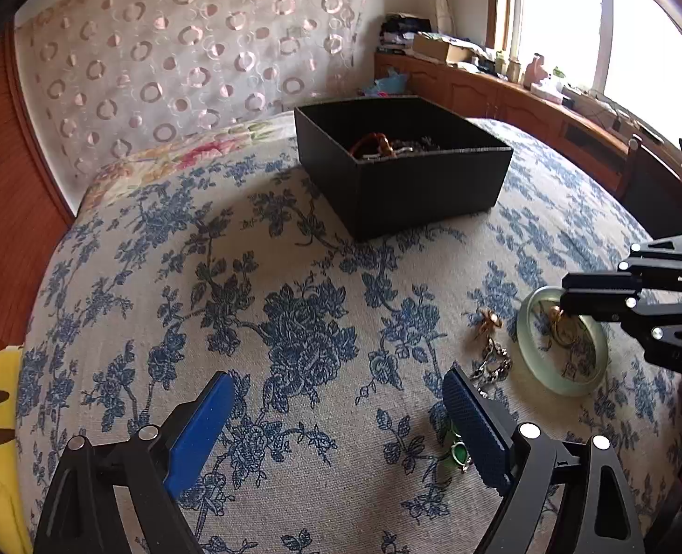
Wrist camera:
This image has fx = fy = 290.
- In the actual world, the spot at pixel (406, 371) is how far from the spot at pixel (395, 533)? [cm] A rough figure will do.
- roughly 7 cm
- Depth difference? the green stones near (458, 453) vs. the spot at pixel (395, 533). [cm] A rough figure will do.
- roughly 2 cm
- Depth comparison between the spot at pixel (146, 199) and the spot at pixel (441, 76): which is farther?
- the spot at pixel (441, 76)
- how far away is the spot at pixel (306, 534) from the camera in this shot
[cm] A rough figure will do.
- roughly 8 cm
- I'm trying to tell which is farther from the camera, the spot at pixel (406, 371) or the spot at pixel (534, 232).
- the spot at pixel (534, 232)
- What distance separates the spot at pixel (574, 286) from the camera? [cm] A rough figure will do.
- roughly 14 cm
